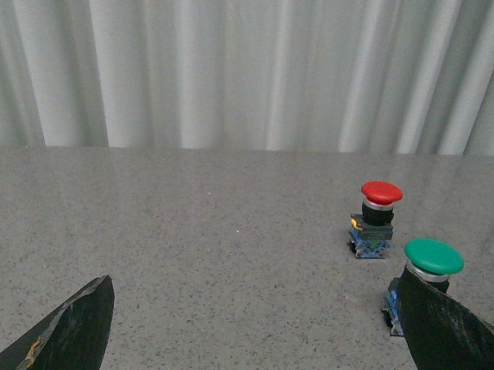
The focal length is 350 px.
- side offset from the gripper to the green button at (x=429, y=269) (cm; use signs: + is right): +13.9
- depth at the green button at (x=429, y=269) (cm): 23.8
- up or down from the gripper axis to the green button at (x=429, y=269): down
